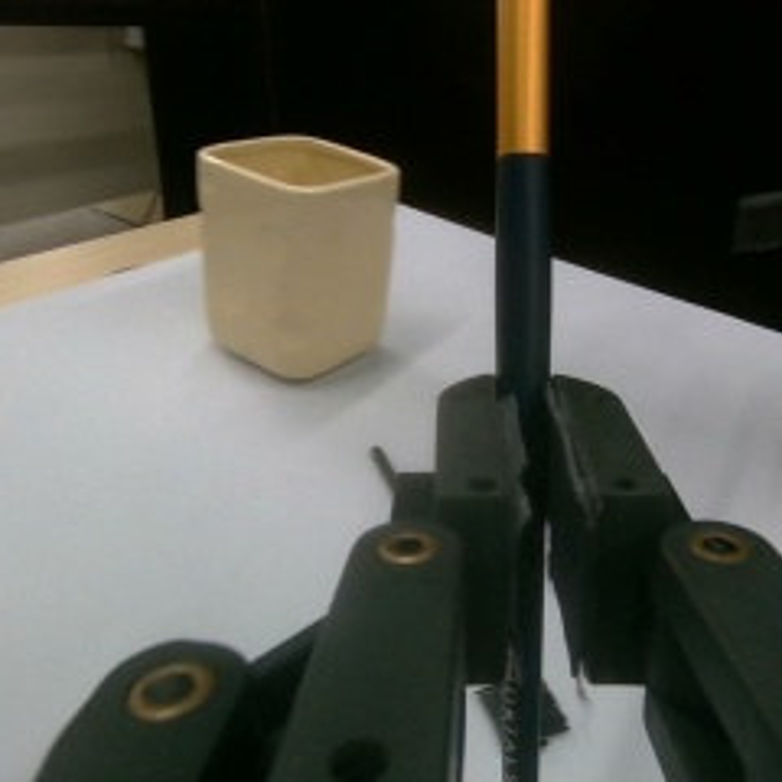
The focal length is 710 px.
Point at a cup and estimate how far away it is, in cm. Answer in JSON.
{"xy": [294, 193], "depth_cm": 32.5}
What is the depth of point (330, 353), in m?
0.388
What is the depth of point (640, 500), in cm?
6.4
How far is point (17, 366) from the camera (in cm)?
36.4
